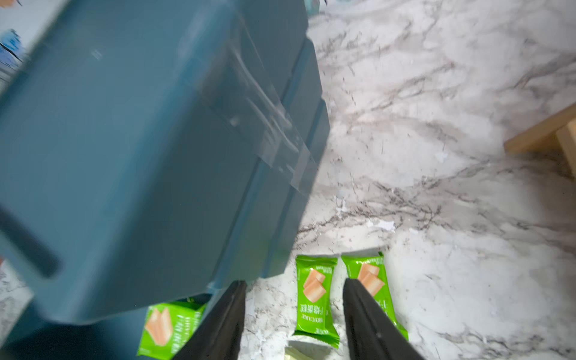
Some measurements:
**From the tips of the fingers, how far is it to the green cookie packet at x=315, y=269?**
About 15.9 centimeters

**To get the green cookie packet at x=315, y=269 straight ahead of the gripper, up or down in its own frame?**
Down

